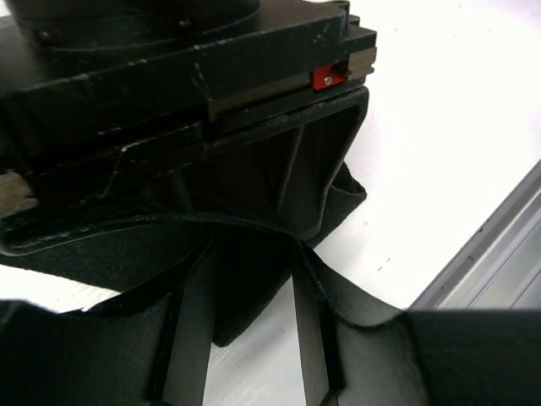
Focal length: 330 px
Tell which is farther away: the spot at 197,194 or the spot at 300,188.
the spot at 300,188

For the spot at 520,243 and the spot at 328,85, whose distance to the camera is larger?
the spot at 520,243

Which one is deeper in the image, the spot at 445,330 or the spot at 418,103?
the spot at 418,103

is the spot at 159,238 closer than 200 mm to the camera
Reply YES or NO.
YES

